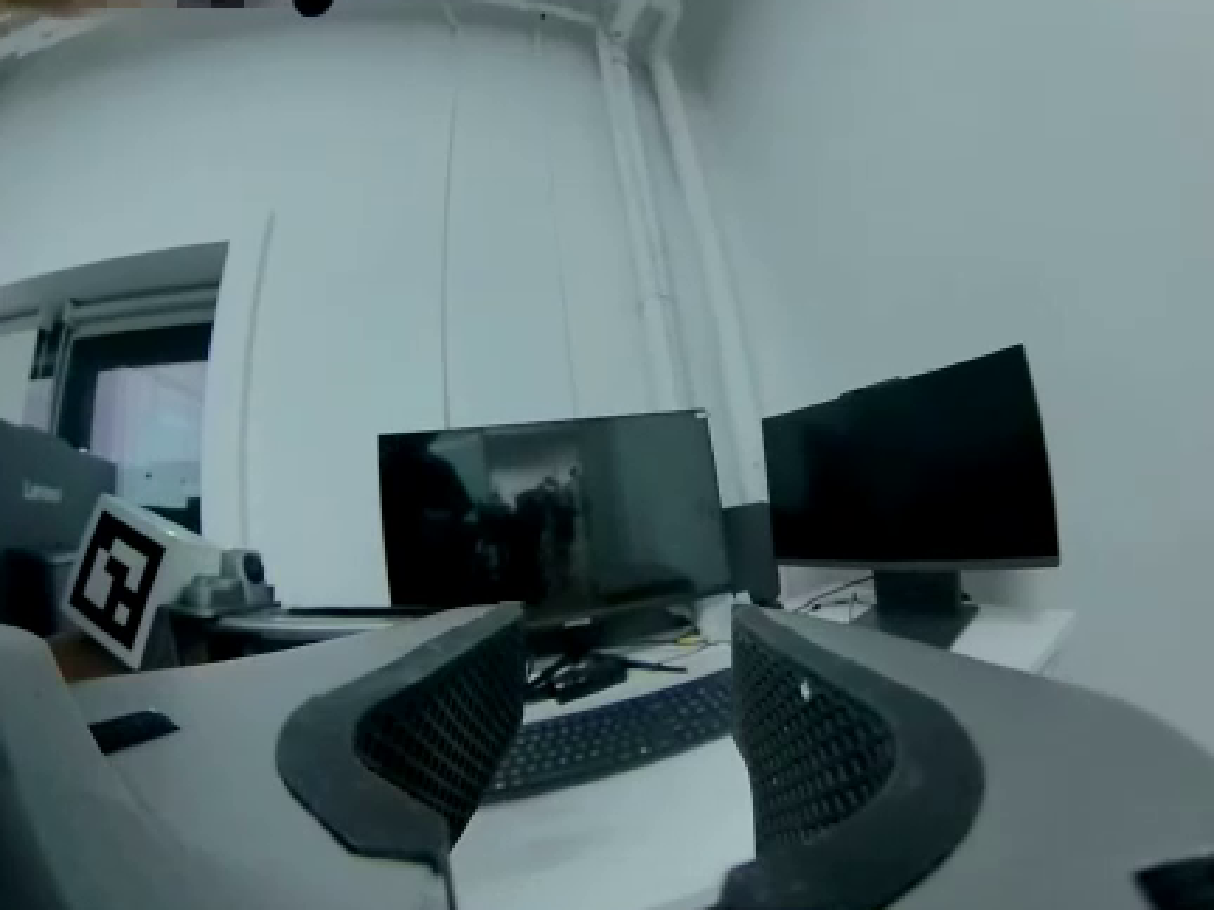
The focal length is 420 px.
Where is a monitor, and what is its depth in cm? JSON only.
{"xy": [580, 521], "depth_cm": 73.6}
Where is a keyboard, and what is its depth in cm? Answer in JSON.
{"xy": [591, 745], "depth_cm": 44.0}
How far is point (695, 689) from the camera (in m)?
0.55
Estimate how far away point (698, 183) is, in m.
1.25
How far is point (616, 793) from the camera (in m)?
0.36
